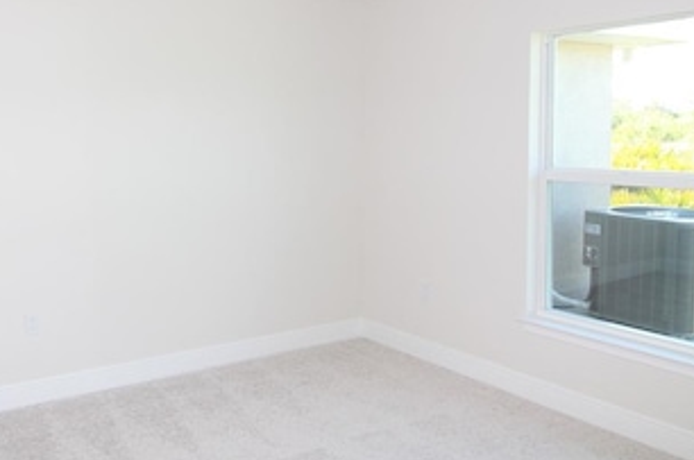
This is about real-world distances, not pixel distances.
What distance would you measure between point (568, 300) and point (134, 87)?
8.90 ft

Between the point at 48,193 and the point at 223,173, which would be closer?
the point at 48,193

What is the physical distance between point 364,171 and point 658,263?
199cm

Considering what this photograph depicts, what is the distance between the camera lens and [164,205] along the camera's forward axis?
425cm

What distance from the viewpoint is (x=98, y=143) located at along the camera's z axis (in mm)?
3908

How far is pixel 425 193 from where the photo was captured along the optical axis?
4.81 metres

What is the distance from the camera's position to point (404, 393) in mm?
4293

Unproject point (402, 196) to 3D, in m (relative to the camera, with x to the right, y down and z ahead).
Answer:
(0.34, -0.23, 4.97)

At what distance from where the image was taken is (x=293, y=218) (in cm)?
491

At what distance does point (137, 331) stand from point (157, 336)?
0.14m

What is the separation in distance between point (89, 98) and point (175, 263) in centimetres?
115

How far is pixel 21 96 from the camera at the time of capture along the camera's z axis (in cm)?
358

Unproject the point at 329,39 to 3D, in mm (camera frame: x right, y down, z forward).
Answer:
(-129, -1305, 4925)

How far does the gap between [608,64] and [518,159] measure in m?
0.66

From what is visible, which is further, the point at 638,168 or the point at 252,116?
the point at 252,116

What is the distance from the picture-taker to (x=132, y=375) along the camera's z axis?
4.18 meters

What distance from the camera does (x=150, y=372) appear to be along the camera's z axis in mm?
4260

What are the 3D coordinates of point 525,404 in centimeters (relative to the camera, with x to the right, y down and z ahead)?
(92, 93, 424)

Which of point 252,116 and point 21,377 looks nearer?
point 21,377

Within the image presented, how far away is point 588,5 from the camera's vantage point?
3825 mm

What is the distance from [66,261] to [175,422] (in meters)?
1.07
